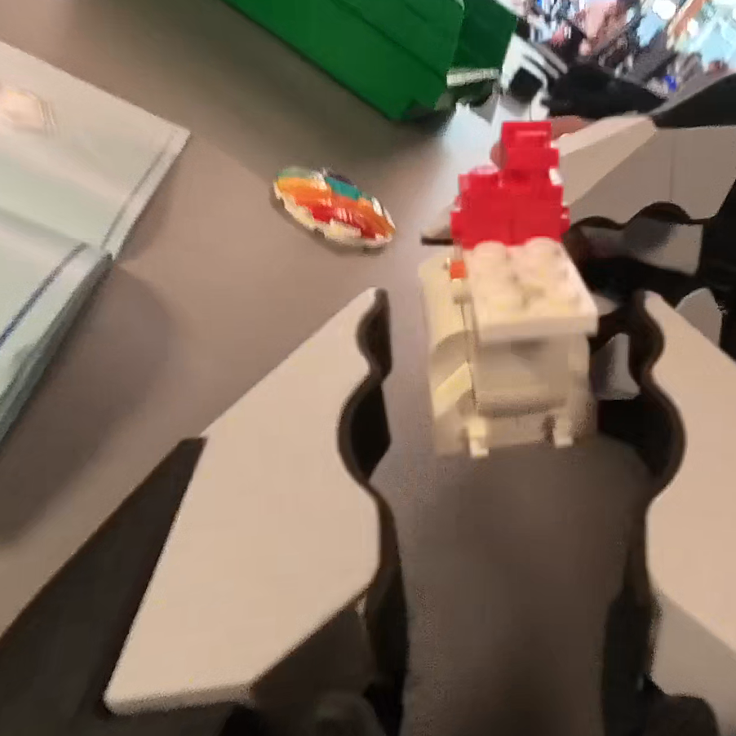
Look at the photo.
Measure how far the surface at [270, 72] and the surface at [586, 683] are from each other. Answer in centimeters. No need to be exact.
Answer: 43 cm
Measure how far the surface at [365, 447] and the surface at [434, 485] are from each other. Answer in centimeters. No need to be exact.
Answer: 14 cm
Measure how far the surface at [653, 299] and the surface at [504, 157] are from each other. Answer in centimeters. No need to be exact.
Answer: 4 cm
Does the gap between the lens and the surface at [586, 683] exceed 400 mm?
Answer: no
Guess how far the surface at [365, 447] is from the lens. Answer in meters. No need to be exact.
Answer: 0.10 m
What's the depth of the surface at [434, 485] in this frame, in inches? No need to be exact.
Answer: 9 in
